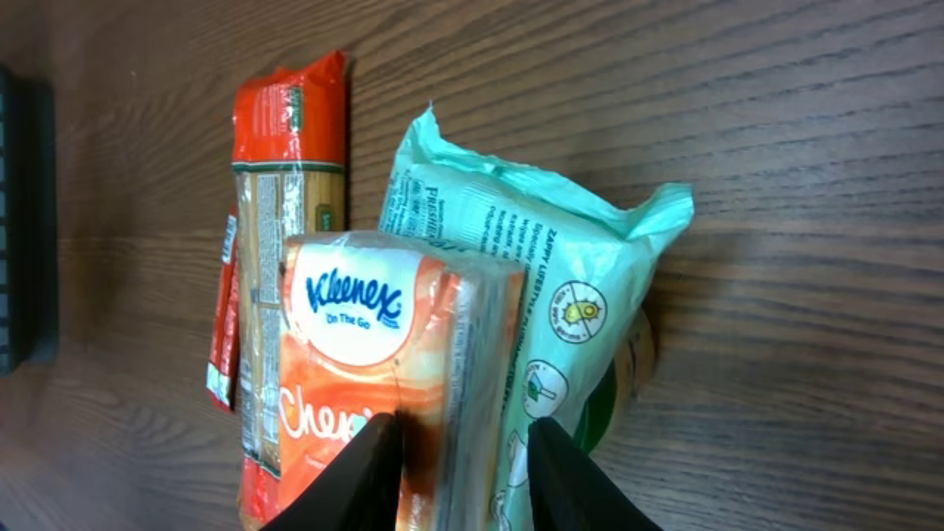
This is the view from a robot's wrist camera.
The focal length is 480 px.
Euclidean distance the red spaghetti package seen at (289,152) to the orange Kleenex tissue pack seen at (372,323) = 199 mm
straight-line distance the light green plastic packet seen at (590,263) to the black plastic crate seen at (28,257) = 669 mm
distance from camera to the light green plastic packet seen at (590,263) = 97 mm
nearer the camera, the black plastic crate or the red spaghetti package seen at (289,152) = the red spaghetti package
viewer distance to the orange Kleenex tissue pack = 97 mm
